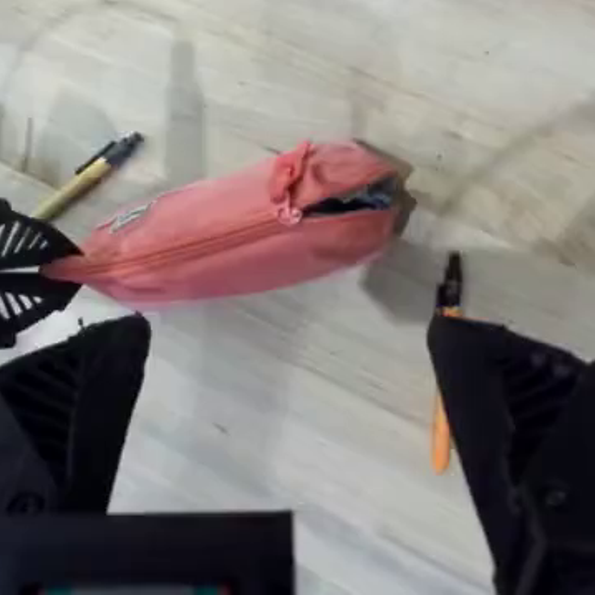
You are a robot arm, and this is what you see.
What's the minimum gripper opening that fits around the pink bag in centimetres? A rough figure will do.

I'd put it at 7 centimeters.

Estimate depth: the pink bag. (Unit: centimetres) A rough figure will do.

33 centimeters or so.

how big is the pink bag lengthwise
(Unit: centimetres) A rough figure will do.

around 20 centimeters

